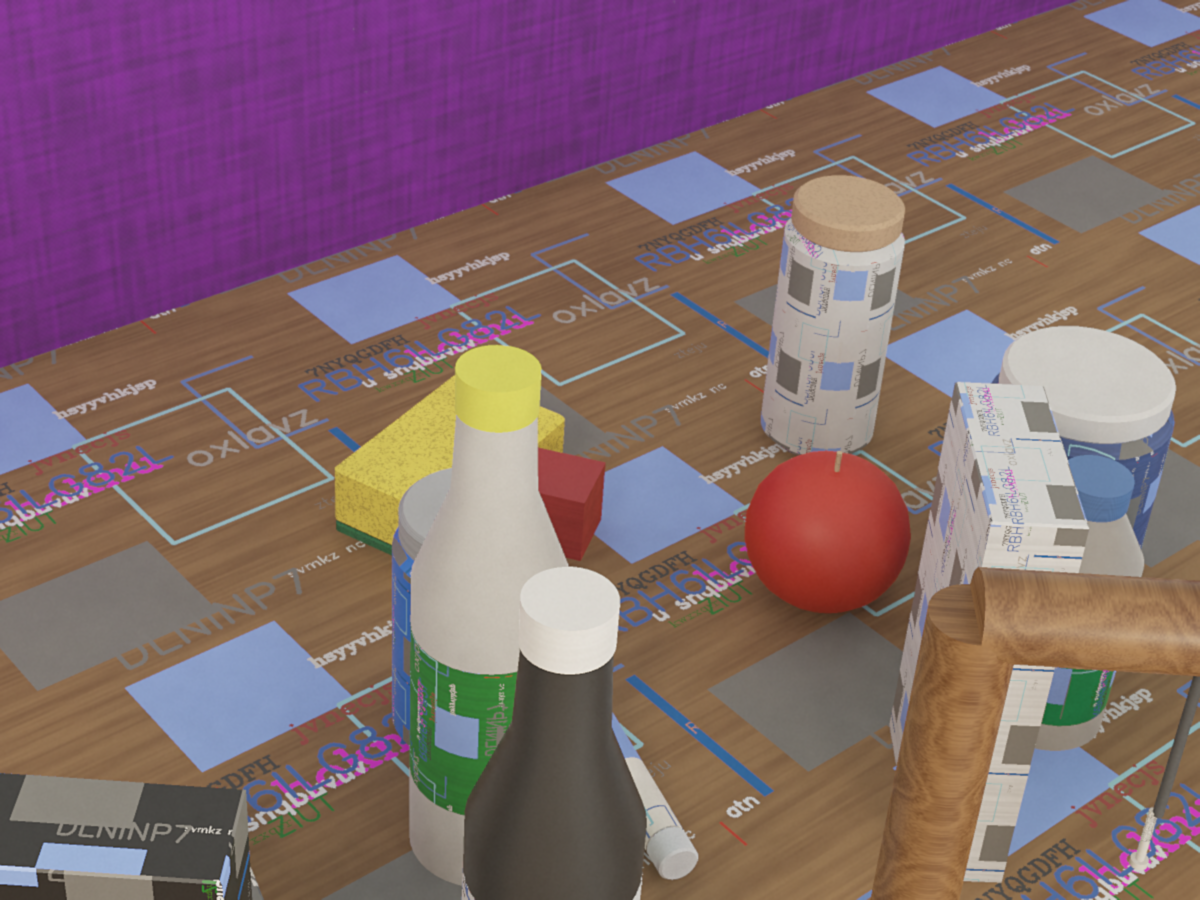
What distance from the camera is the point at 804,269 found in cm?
102.1

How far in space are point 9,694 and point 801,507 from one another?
363 millimetres

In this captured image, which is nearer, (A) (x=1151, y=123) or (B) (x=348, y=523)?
(B) (x=348, y=523)

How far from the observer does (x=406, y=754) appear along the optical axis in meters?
0.889

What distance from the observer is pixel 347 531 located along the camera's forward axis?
3.304 feet

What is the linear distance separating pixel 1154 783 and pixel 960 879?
0.280m

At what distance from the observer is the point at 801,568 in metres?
0.943

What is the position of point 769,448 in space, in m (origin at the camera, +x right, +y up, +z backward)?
(0.090, 0.001, -1.092)

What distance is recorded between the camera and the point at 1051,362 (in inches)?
36.64

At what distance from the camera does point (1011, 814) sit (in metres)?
0.825

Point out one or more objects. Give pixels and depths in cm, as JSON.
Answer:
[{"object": "jar", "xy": [833, 315], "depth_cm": 102.7}, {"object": "cube", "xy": [571, 498], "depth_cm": 98.6}]

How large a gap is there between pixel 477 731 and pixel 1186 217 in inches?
29.17

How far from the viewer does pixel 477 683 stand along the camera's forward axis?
76.6 cm

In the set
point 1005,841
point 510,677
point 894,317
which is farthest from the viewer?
point 894,317

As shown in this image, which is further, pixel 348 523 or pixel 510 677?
pixel 348 523

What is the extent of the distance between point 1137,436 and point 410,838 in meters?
0.361

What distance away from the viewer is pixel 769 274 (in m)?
1.240

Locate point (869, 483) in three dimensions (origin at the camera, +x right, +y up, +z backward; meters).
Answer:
(0.125, -0.015, -0.952)
